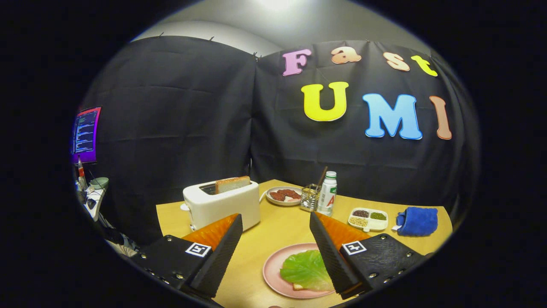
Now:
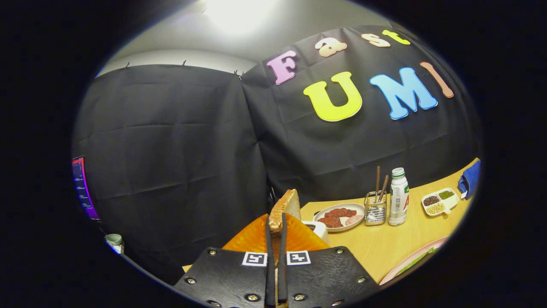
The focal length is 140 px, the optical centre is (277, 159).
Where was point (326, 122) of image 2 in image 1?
[308, 118]
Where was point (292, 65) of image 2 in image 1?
[303, 62]
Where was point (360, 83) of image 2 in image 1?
[352, 96]
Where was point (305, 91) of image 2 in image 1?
[302, 88]
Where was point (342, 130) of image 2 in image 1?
[319, 130]
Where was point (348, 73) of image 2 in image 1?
[346, 84]
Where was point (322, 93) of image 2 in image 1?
[316, 94]
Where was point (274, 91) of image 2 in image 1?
[278, 80]
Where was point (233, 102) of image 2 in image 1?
[242, 80]
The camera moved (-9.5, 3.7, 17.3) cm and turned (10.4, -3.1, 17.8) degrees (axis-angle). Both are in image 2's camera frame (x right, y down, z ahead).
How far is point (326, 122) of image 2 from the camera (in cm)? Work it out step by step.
Same point in image 1: (308, 118)
Lens distortion: too large to triangulate
Estimated depth ≈ 71.8 cm
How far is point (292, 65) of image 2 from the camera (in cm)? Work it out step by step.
Same point in image 1: (303, 62)
Lens distortion: too large to triangulate
Estimated depth ≈ 79.6 cm
